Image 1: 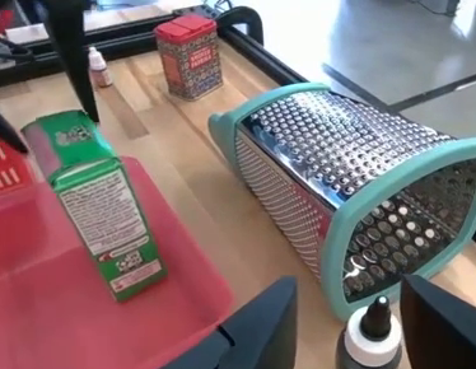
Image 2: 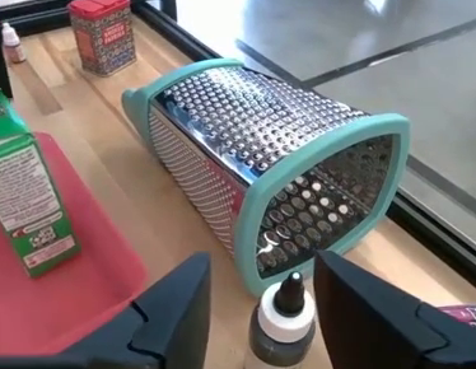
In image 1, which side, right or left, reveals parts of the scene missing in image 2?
left
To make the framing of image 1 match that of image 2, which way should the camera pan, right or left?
right
